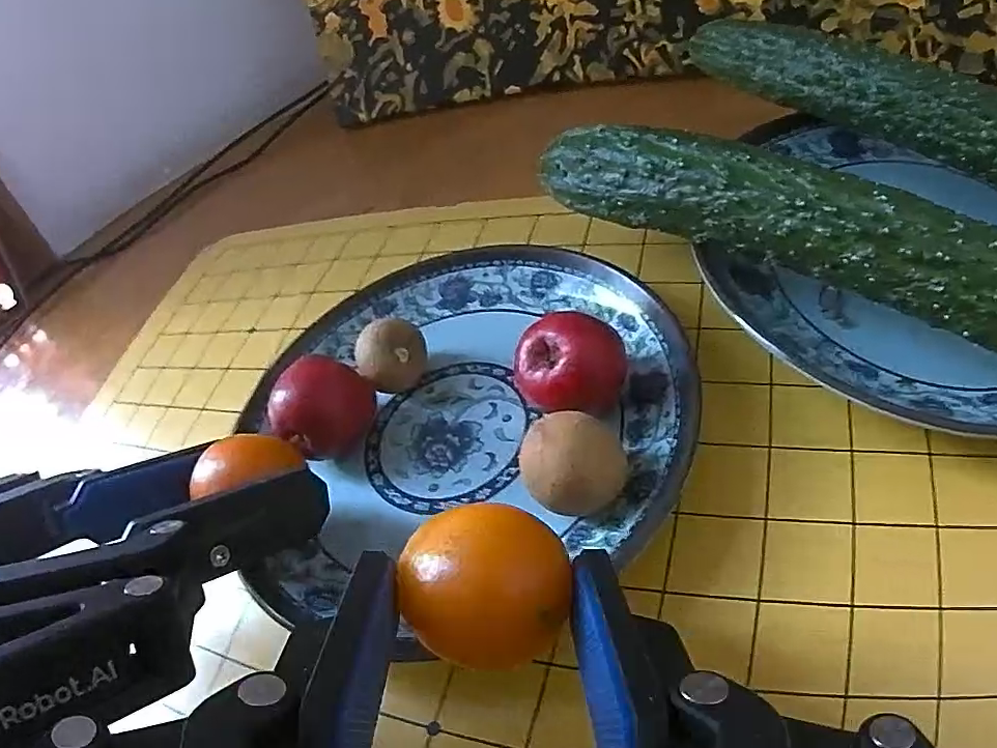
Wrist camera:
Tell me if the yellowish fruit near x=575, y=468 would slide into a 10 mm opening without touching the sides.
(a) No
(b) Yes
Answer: a
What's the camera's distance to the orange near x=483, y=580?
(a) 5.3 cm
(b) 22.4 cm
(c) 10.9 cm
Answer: c
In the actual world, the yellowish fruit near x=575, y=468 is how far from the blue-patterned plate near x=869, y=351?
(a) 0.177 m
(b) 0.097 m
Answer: b
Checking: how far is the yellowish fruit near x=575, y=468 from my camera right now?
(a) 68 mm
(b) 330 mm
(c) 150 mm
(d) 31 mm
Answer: c
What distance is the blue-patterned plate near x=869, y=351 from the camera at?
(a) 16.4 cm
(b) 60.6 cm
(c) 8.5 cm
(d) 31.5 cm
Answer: a
